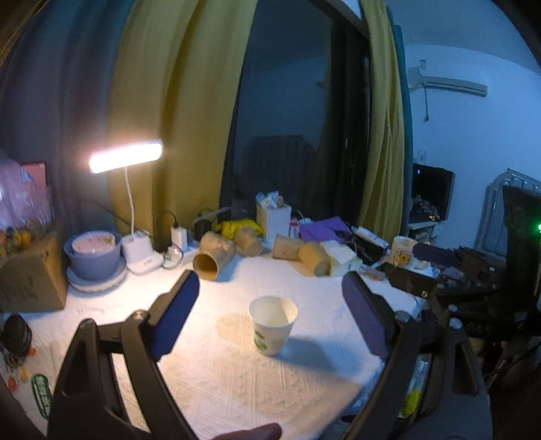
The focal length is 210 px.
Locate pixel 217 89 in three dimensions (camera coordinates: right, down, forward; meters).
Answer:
(-0.140, -0.355, 0.475)

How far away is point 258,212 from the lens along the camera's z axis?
0.72 m

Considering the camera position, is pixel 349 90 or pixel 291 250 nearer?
pixel 291 250

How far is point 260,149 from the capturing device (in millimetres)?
821

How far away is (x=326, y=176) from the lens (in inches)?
50.74

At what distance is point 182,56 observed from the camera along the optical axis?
0.39 m

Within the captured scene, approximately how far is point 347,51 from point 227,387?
155.8cm

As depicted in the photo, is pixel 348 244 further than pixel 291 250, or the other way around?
pixel 348 244

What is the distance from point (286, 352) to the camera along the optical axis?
0.921 ft

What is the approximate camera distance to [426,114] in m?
1.44

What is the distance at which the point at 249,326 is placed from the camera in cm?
33.6

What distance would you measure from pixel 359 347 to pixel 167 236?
544mm

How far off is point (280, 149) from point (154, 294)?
2.511 ft

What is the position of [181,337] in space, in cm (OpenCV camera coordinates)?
(-14.6, 19.7, 28.2)

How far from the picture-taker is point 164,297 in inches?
3.31

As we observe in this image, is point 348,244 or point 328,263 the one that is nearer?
point 328,263

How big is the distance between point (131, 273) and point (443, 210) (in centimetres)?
205.0
